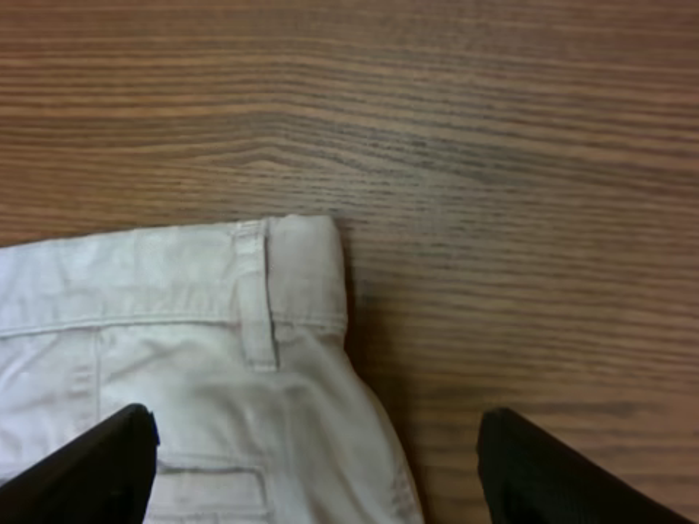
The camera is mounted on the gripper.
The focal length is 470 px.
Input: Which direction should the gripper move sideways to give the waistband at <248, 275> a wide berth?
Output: right
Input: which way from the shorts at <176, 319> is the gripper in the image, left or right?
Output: right
